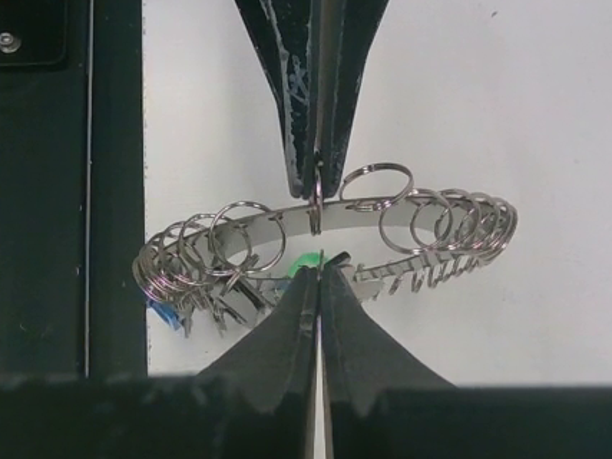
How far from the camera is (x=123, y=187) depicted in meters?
0.364

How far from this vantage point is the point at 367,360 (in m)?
0.087

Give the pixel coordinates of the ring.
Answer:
(437, 217)

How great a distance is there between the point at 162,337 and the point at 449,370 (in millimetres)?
174

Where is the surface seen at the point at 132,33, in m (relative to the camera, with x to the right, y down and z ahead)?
(-0.124, -0.141, 0.401)

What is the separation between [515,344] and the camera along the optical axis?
35.1 cm

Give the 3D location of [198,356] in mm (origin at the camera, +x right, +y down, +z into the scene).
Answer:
(-63, 74, 333)

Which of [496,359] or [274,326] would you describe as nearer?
[274,326]

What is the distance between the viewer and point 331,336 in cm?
9.8

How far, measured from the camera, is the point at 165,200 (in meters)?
0.362

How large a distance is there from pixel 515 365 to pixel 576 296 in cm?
6.6

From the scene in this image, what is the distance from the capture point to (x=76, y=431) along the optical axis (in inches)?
1.28

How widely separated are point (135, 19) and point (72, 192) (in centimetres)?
14.1

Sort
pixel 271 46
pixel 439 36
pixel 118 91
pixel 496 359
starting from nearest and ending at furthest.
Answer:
pixel 271 46, pixel 496 359, pixel 118 91, pixel 439 36

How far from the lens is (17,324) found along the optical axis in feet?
1.071

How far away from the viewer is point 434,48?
41.8 centimetres

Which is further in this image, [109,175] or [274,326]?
[109,175]

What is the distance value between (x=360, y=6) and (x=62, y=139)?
0.293 metres
